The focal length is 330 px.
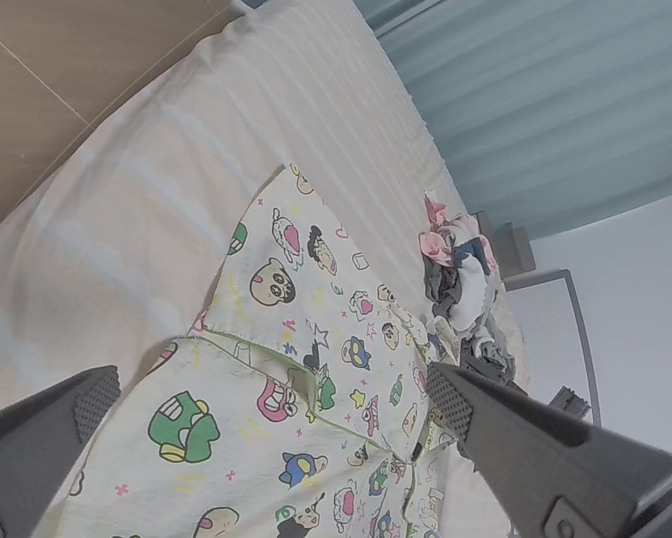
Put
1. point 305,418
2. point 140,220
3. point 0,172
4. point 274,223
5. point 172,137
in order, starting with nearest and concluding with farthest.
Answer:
1. point 140,220
2. point 172,137
3. point 305,418
4. point 274,223
5. point 0,172

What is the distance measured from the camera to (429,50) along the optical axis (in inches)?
48.18

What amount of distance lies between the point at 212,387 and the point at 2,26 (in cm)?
82.6

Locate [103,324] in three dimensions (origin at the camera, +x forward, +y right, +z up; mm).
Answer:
(167, -136, -39)

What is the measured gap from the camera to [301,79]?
1.487 ft

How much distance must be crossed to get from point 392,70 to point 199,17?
2.403 ft

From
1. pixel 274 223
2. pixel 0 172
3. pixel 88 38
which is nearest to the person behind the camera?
pixel 274 223

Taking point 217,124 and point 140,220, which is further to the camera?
point 217,124

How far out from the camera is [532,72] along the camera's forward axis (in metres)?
1.24

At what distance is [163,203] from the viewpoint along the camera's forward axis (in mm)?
221

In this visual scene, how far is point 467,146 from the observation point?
163.0cm

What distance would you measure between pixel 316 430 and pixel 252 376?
10.1 centimetres

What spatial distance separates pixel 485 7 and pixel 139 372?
157.2 centimetres

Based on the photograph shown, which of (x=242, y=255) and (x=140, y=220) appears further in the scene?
(x=242, y=255)

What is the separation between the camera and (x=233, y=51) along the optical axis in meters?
0.35

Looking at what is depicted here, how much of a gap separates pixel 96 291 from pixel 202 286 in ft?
0.26

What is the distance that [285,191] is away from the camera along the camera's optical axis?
34.1 cm

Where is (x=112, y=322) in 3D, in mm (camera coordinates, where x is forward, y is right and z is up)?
(172, -133, -38)

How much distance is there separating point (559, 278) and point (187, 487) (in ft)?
7.48

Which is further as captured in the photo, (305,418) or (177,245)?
(305,418)

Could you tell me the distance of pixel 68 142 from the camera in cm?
48.0

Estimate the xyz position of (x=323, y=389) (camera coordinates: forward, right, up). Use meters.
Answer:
(0.325, -0.010, -0.120)

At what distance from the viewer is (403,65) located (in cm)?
129.4
